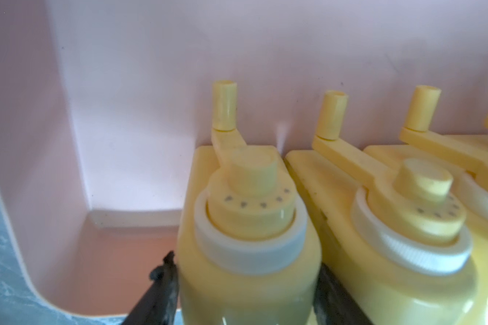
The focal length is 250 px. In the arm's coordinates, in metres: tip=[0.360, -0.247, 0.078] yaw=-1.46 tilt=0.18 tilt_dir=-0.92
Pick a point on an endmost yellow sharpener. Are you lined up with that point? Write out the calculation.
Endmost yellow sharpener: pixel (388, 216)
Going straight down, the gripper lands at: (248, 276)
Gap right in the image ≈ 0.041 m
Gap up in the image ≈ 0.033 m
Image right, in the arm's axes = (cos(yaw), sin(yaw)) = (cos(-1.46), sin(-1.46)) = (0.111, -0.994)
Image up, in the arm's axes = (-sin(yaw), cos(yaw)) = (0.994, 0.111)
Move = gap right × image right + gap up × image up = 0.041 × (0.111, -0.994) + 0.033 × (0.994, 0.111) = (0.037, -0.037) m
Target = tip + move = (0.360, -0.247) + (0.037, -0.037) = (0.397, -0.284) m
Distance to move = √(0.037² + (-0.037)²) = 0.052 m
Lined up (within 0.02 m)? 0.052 ≥ 0.02, so no
